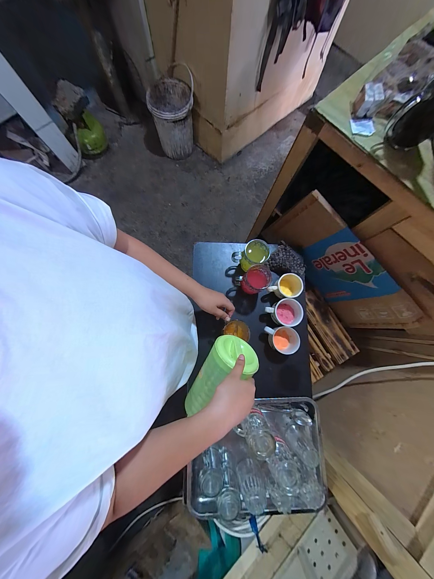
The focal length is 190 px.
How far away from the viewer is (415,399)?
56.4cm

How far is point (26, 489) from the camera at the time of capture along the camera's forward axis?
0.140m

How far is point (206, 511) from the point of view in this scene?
1.648ft

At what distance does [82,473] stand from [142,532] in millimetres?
1325

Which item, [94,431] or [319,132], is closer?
[94,431]

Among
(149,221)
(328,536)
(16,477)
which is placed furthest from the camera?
(149,221)

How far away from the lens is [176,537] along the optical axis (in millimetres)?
909

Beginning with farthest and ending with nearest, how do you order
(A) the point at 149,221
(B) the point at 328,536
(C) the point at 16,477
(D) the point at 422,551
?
(A) the point at 149,221, (B) the point at 328,536, (D) the point at 422,551, (C) the point at 16,477

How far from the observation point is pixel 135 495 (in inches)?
10.95

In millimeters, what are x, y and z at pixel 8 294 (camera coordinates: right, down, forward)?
(-172, 4, 155)

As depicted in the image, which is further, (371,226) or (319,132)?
(371,226)

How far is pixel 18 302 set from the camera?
160 millimetres

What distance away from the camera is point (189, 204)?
1.418 m

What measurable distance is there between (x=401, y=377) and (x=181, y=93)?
1816mm

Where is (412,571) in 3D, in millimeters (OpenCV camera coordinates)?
(353, 507, 339)

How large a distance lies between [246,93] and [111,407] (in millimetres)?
1601

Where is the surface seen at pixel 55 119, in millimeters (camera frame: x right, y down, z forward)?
(-1040, -1096, 1212)

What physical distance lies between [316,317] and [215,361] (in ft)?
1.700

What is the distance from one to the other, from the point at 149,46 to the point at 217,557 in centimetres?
273.0

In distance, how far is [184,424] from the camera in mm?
296

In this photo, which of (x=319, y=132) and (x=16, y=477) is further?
(x=319, y=132)

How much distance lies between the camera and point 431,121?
359mm

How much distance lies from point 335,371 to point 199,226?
3.979ft
